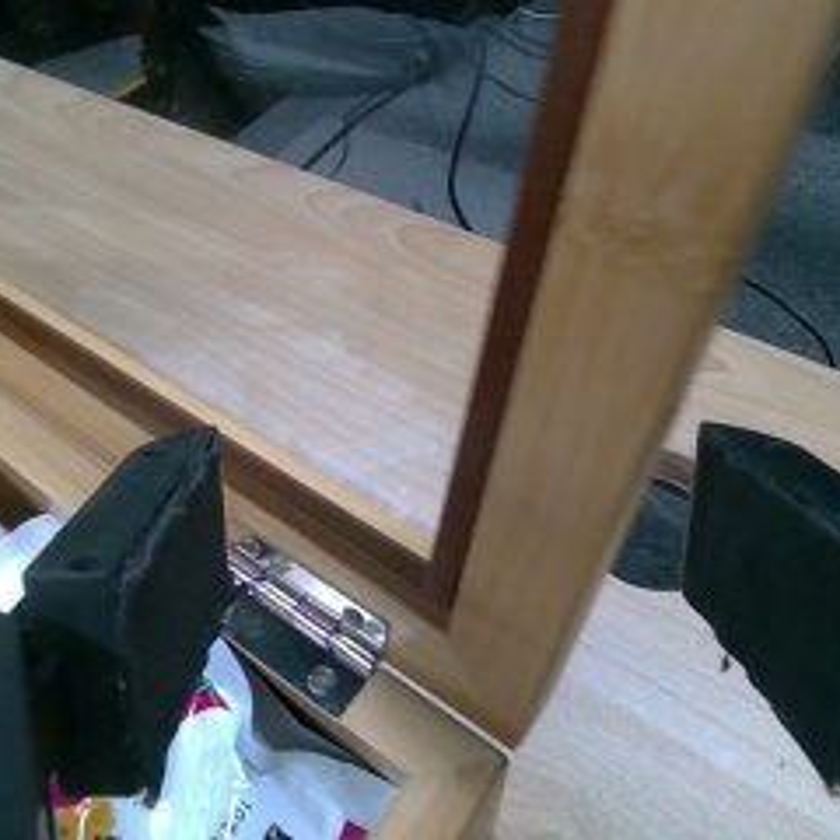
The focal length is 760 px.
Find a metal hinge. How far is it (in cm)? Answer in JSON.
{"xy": [306, 631], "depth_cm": 14.3}
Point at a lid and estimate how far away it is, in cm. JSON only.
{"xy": [435, 376], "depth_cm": 27.2}
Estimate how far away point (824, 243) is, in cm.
123.0
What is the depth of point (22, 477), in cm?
16.8
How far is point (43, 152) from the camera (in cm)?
37.2
